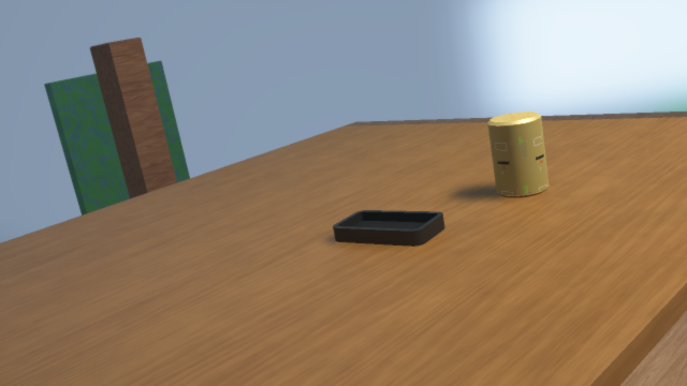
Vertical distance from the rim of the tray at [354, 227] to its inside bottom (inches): 0.5 inches
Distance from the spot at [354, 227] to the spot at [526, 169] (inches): 10.1 inches
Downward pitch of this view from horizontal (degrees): 14°
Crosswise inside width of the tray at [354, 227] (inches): 2.4 inches
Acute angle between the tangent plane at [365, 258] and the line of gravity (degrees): 90°
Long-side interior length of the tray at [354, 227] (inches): 5.0 inches
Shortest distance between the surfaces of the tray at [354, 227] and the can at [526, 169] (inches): 5.0 inches
